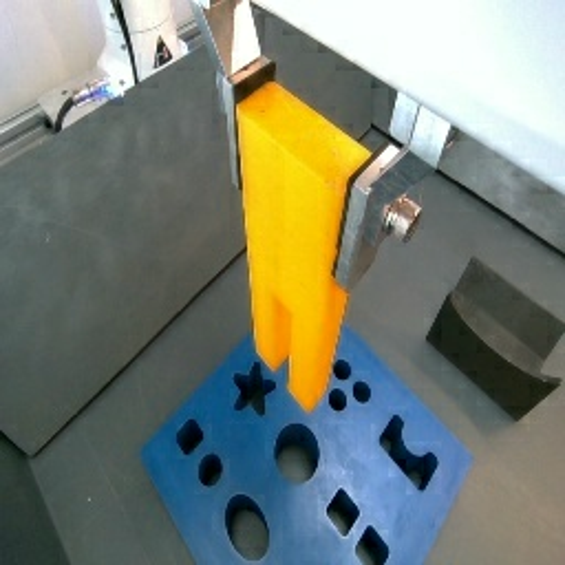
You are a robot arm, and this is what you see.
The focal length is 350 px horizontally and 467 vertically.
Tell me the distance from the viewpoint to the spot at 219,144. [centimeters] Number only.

48.1

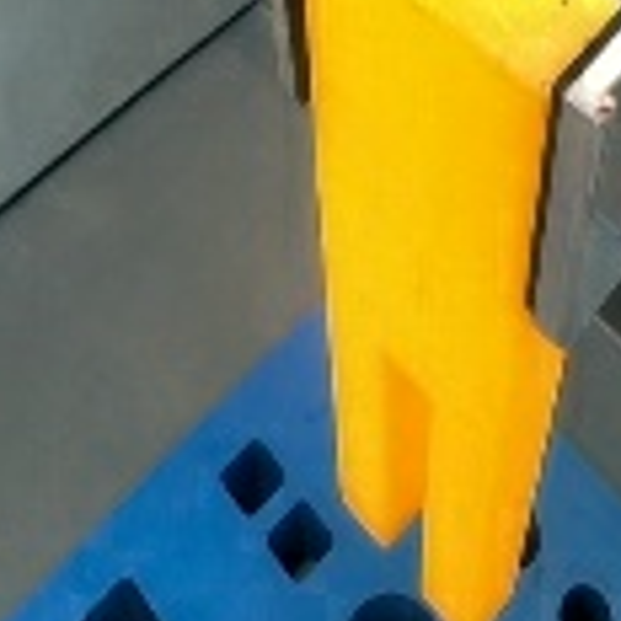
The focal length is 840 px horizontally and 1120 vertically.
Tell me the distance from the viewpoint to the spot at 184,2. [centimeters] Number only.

57.8

